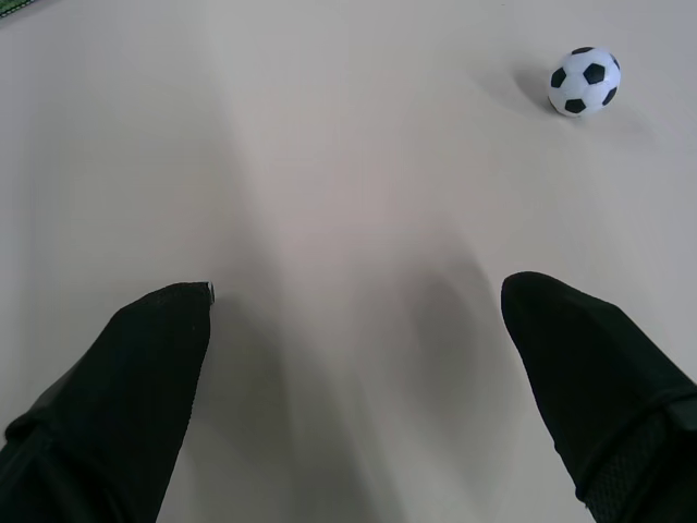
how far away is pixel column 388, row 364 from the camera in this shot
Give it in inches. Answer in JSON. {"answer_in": 4.1}
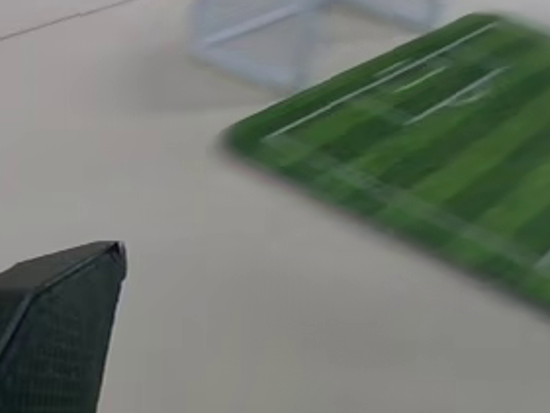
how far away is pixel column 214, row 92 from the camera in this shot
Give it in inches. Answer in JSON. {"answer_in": 11.7}
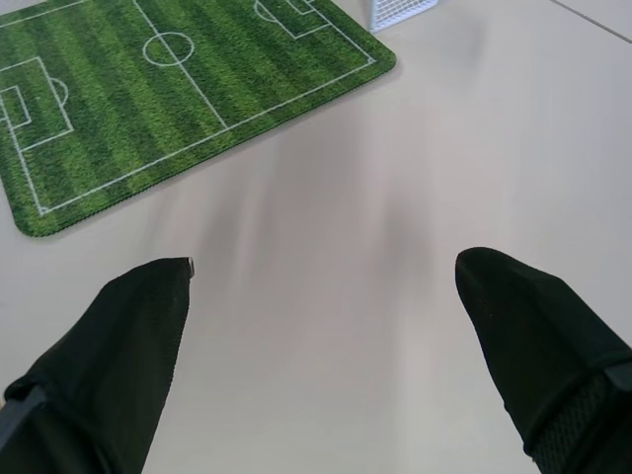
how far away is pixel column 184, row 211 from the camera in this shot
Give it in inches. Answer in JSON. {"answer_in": 7.4}
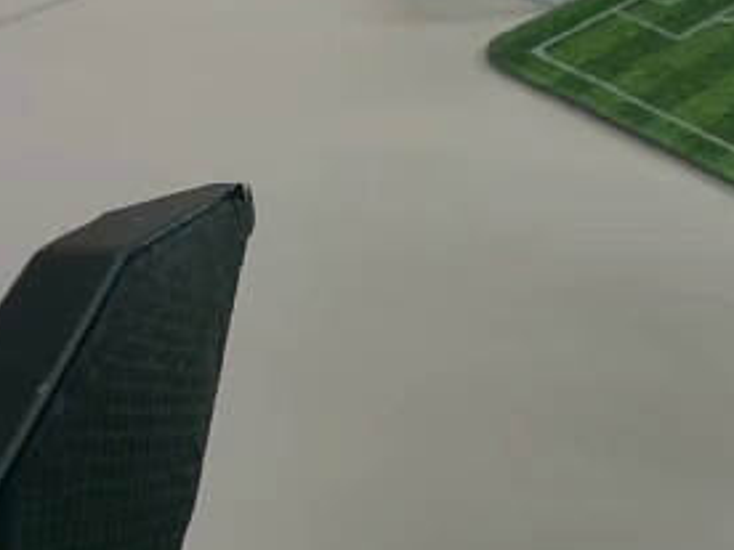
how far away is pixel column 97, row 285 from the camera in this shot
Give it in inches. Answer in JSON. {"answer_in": 2.9}
